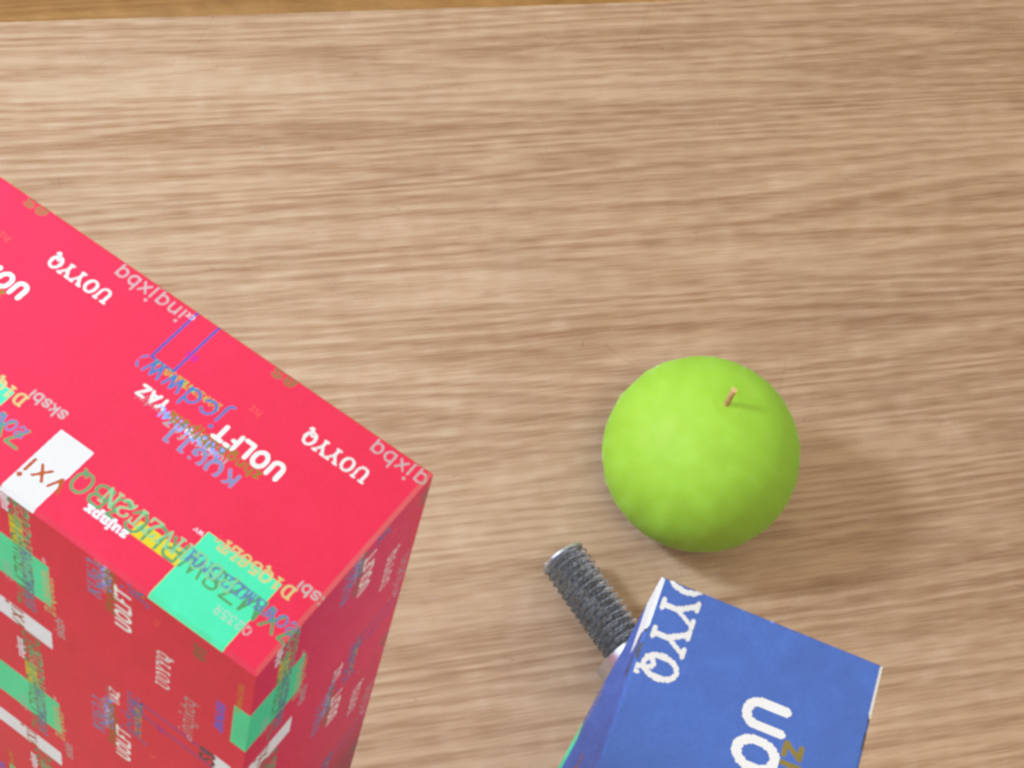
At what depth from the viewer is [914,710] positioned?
701 mm

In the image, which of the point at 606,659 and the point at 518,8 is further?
the point at 518,8

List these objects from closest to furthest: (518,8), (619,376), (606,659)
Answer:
(606,659)
(619,376)
(518,8)

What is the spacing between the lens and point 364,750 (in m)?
0.647

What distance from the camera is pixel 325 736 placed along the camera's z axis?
399 millimetres

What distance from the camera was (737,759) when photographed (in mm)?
418

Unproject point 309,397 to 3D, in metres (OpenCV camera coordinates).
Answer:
(-0.040, 0.003, 0.339)

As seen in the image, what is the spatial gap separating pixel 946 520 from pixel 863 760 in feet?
0.419

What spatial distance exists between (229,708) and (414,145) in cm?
53.3

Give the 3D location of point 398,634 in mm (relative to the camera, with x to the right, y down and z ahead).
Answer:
(-45, 99, 677)

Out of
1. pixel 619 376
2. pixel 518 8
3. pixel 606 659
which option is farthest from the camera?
pixel 518 8

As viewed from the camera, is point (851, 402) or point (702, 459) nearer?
point (702, 459)

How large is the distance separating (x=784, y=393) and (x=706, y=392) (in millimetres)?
113

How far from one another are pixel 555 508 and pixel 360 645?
356mm

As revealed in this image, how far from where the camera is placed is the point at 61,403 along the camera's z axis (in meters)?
0.327

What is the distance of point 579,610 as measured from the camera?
67.8 cm

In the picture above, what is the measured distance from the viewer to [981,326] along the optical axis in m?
0.826

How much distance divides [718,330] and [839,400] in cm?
6.4

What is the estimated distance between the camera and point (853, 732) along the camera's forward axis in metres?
0.428

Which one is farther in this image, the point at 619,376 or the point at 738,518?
the point at 619,376

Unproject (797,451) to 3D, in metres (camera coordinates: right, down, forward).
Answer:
(0.116, 0.027, 0.693)

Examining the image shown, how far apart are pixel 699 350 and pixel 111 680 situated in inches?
18.64

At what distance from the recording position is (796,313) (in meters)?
0.809
